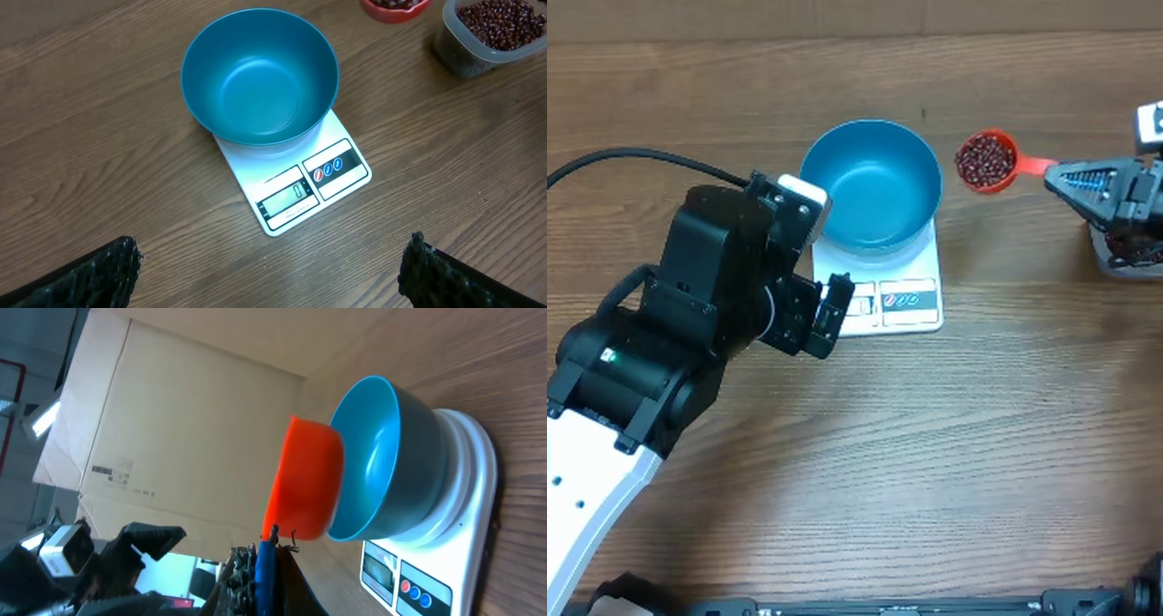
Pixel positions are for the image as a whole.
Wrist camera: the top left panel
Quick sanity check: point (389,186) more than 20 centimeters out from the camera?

Yes.

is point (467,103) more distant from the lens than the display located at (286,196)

Yes.

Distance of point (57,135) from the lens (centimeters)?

37.9 centimeters.

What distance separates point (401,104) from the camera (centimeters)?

39.7 centimeters.

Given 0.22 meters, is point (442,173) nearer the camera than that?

No.

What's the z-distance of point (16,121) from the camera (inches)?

15.2 inches.

